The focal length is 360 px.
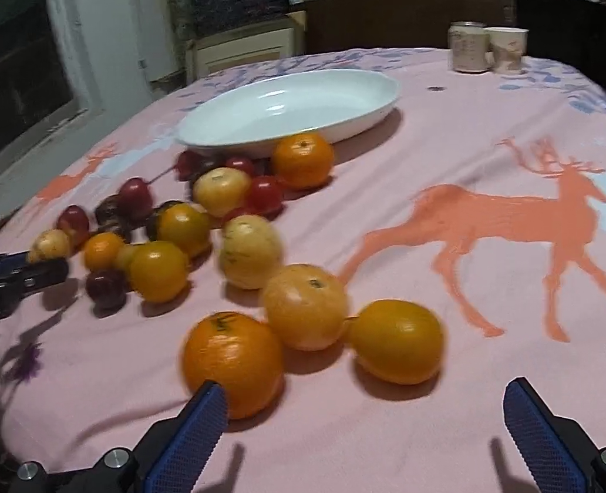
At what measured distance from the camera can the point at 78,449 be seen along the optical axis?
0.446 ft

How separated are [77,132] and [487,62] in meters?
1.506

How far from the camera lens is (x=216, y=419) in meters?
0.104

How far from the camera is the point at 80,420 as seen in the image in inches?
5.91

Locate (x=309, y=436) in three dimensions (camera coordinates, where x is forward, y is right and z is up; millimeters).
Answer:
(130, 0, -74)

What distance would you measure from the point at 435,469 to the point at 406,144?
11.09 inches

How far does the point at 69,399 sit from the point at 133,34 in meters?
1.765

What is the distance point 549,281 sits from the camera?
161mm

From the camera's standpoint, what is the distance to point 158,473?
0.212 ft

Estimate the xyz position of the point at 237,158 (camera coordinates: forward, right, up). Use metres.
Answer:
(0.302, -0.058, 0.076)

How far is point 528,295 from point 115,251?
26.7 cm

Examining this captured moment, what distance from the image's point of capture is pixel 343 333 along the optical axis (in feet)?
0.551

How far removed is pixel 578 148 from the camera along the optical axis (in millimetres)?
267

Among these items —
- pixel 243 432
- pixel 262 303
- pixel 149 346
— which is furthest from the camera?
pixel 149 346

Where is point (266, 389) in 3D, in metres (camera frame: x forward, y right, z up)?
(0.133, -0.016, -0.055)

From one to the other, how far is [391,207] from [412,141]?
117mm

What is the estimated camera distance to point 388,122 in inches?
14.53

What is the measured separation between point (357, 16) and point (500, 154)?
1.349 m

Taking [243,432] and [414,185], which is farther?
[414,185]

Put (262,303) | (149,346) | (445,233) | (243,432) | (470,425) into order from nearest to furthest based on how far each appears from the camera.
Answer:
(470,425) < (243,432) < (262,303) < (149,346) < (445,233)

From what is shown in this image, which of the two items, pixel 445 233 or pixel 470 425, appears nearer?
pixel 470 425

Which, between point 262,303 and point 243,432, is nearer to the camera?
point 243,432

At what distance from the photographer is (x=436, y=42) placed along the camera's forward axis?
1218 mm
